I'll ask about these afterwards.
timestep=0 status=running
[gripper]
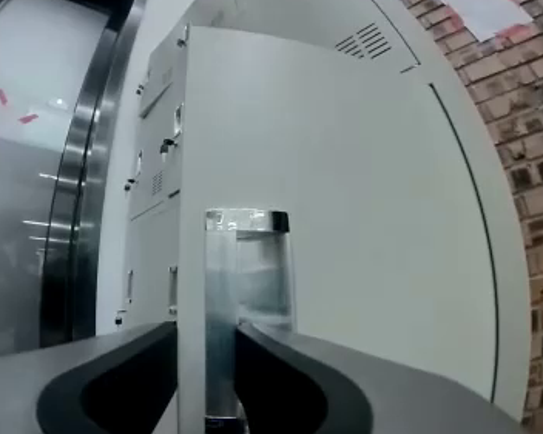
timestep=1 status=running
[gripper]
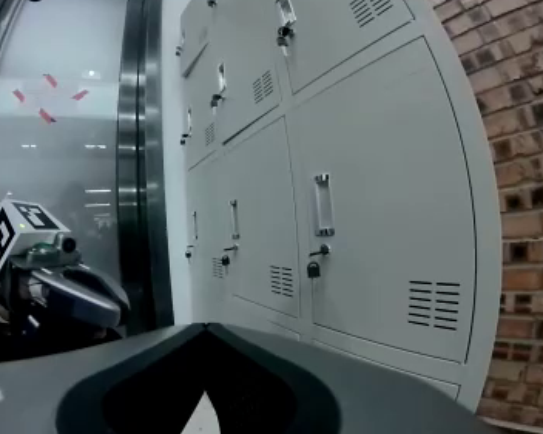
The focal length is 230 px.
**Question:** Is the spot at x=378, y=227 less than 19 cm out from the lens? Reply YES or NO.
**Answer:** NO.

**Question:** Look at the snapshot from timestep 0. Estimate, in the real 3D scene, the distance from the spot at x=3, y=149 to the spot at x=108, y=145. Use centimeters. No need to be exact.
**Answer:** approx 40 cm

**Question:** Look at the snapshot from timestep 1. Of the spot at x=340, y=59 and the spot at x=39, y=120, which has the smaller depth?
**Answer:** the spot at x=340, y=59

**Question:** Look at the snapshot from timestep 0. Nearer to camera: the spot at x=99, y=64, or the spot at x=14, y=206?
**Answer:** Looks like the spot at x=14, y=206.

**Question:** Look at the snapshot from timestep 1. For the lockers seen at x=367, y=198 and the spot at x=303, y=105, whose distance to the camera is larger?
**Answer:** The spot at x=303, y=105, by depth.

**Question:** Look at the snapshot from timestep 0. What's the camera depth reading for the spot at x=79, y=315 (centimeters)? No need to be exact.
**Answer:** I'd say 57 cm.

